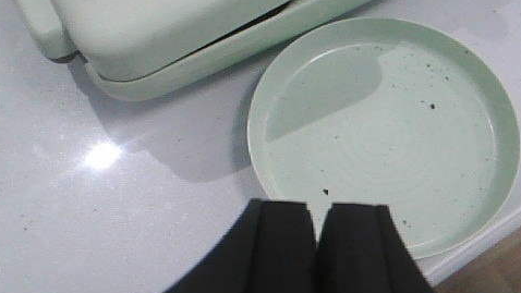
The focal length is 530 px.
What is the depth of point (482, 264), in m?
1.099
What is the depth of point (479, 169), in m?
0.366
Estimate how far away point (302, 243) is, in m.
0.100
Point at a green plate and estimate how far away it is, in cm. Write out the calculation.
Position in the image: (374, 110)
Opposite edges: (255, 93), (517, 170)
Span in the image = √((517 - 255)² + (170 - 93)²) = 273 px
Actual span ≈ 18.4 cm
Depth = focal length · actual span / span in the image = 530 · 18.4 / 273 = 35.7 cm
